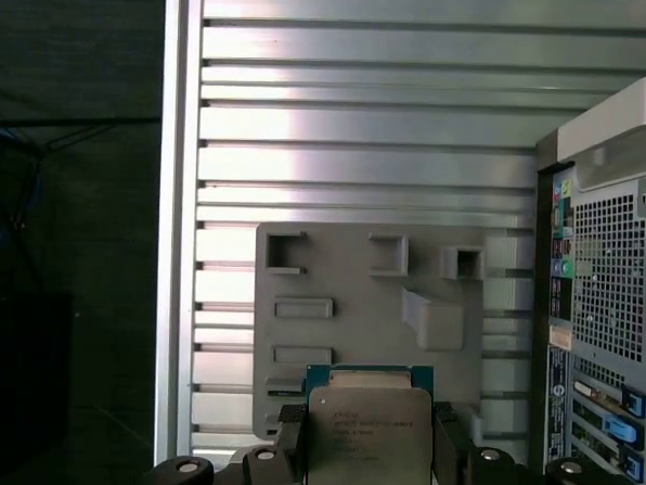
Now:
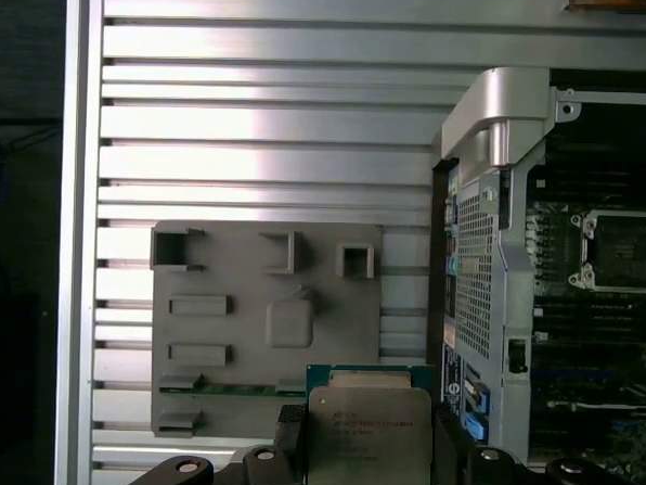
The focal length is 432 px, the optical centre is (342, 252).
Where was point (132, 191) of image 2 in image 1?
[230, 193]
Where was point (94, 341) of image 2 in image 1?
[193, 343]
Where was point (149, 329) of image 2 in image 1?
[249, 332]
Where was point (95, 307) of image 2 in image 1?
[195, 310]
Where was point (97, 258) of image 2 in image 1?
[195, 261]
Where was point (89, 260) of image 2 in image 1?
[188, 263]
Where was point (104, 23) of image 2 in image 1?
[203, 24]
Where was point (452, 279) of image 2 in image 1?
[564, 281]
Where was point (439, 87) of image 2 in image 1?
[539, 90]
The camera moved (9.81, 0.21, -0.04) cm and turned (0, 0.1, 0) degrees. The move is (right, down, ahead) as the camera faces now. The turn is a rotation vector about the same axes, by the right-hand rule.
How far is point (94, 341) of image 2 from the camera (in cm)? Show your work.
Same point in image 1: (193, 343)
Lens distortion: small
Corrected for the turn = (193, 343) rotated by (0, -0.1, 0) degrees = (192, 343)
Disparity in x = 192 - 94 = 98 px
Pixels from centre = 192 - 342 = -150 px
Depth = (focal length * move right - pixels from centre * move ahead) / disparity = (432 * 9.81 - (-150) * (-0.04)) / 98 = (4237.92 - 6) / 98 = 4231.92 / 98 = 43.2 cm
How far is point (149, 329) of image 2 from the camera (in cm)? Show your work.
Same point in image 1: (249, 332)
Lens distortion: small
Corrected for the turn = (249, 332) rotated by (0, -0.1, 0) degrees = (248, 332)
Disparity in x = 248 - 149 = 99 px
Pixels from centre = 248 - 342 = -94 px
Depth = (focal length * move right - pixels from centre * move ahead) / disparity = (432 * 9.81 - (-94) * (-0.04)) / 99 = (4237.92 - 3.76) / 99 = 4234.16 / 99 = 42.8 cm
